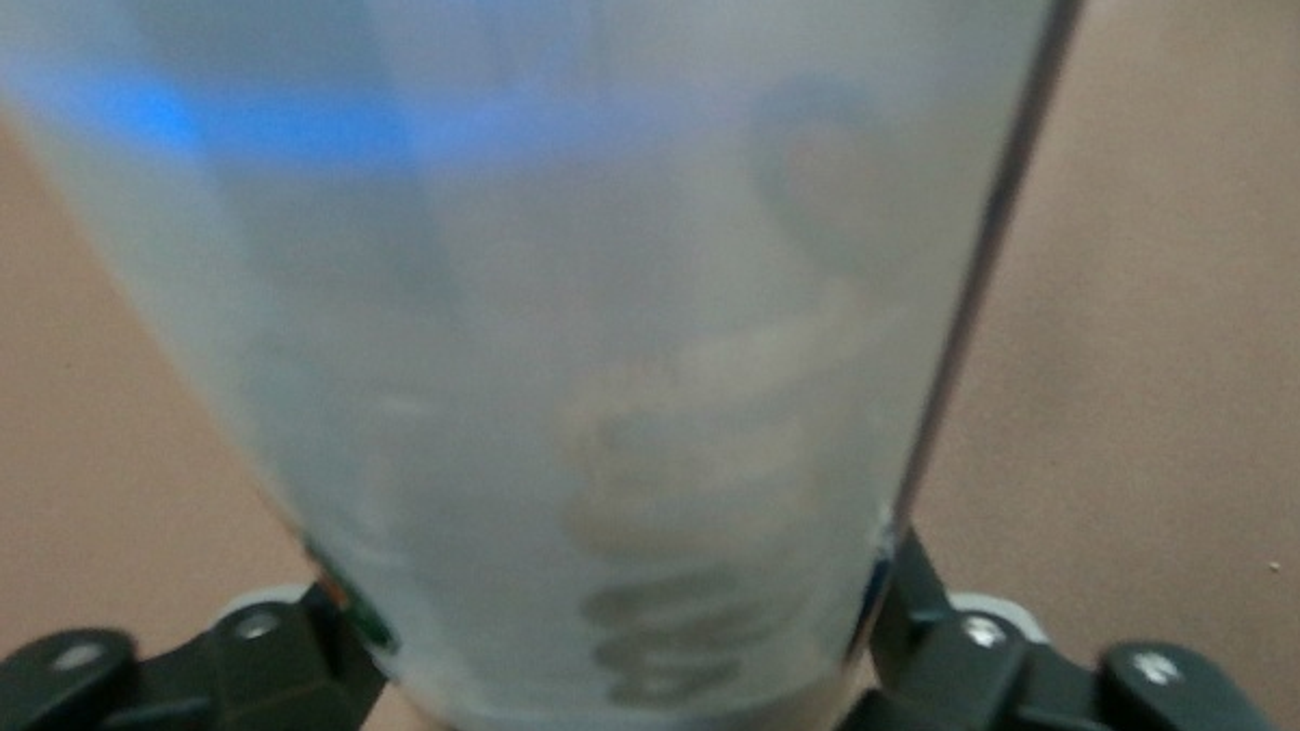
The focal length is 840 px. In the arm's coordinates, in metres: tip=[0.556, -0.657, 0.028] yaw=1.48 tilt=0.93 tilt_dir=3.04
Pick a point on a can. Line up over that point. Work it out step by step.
Can: pixel (604, 193)
Where the gripper would land: (646, 564)
Gap right in the image: about -0.003 m
Gap up in the image: about 0.023 m
Image right, in the arm's axes = (cos(yaw), sin(yaw)) = (cos(1.48), sin(1.48)) = (0.091, 0.996)
Image up, in the arm's axes = (-sin(yaw), cos(yaw)) = (-0.996, 0.091)
Move = gap right * image right + gap up * image up = -0.003 * (0.091, 0.996) + 0.023 * (-0.996, 0.091) = (-0.023, -0.001) m
Goal = tip + move = (0.556, -0.657) + (-0.023, -0.001) = (0.533, -0.658) m
Distance to move = sqrt((-0.023)^2 + (-0.001)^2) = 0.023 m
Lined up to begin with (within 0.02 m)? 0.023 >= 0.02, so no
